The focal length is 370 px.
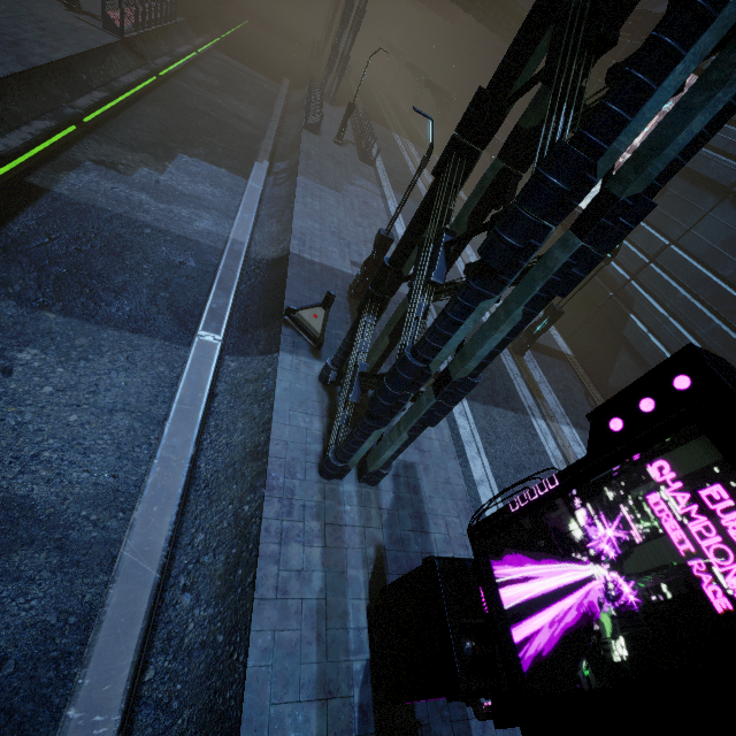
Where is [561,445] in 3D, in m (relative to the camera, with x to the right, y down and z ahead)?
(6.58, 2.64, 12.50)

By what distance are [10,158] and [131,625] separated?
12.9 meters

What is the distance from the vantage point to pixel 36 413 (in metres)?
7.07

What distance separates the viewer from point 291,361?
9.47 metres

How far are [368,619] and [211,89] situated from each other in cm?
3063

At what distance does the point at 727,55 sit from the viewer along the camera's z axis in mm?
3213

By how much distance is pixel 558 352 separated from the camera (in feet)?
58.7

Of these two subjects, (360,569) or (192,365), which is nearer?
(360,569)

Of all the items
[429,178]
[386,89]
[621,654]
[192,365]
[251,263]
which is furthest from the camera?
[386,89]

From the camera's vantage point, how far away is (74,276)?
9.55m

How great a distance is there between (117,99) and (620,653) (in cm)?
2410

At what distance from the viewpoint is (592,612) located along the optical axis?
129 inches

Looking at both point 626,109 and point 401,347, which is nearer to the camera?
point 626,109

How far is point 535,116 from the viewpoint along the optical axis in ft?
18.0

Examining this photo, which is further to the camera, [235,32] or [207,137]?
[235,32]

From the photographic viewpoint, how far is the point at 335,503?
741 centimetres

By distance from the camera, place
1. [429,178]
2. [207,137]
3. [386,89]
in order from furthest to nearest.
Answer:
[386,89]
[429,178]
[207,137]

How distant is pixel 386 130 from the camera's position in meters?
35.9

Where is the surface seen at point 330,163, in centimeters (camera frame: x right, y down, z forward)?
(-218, -1190, 2145)

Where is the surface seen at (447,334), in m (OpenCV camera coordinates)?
(1.09, -0.46, 5.01)

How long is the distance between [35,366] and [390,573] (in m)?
8.35

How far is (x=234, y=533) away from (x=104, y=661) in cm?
232

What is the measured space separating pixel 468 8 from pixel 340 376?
115 feet
